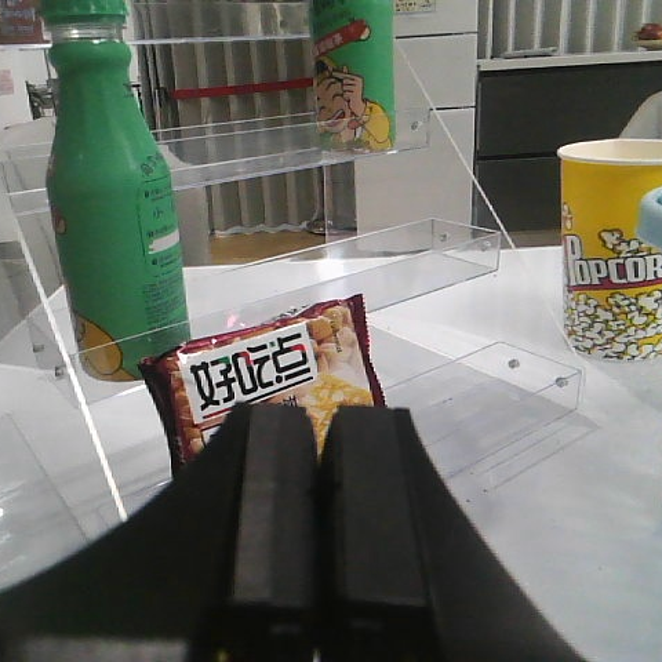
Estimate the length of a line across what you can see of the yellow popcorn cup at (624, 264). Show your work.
Real size ≈ 19.8 cm
Edges: (614, 359), (639, 138)
Apparent size = sqrt((639 - 614)^2 + (359 - 138)^2) = 222 px
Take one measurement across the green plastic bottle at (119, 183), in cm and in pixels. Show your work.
Real size ≈ 6.3 cm
Edges: (48, 196), (169, 175)
Apparent size = sqrt((169 - 48)^2 + (196 - 175)^2) = 123 px
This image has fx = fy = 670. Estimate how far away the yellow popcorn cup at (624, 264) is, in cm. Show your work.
Distance = focal length * real size / apparent size = 670 * 19.8 / 222 = 59.8 cm
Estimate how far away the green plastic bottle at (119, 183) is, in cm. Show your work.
Distance = focal length * real size / apparent size = 670 * 6.3 / 123 = 34.3 cm
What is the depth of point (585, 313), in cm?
59.2
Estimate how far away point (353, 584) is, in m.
0.071
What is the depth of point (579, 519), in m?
0.403
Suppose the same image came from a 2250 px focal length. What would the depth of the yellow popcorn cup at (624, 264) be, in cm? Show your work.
Distance = focal length * real size / apparent size = 2250 * 19.8 / 222 = 200.7 cm
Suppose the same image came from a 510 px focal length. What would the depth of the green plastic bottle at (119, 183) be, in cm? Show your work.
Distance = focal length * real size / apparent size = 510 * 6.3 / 123 = 26.1 cm
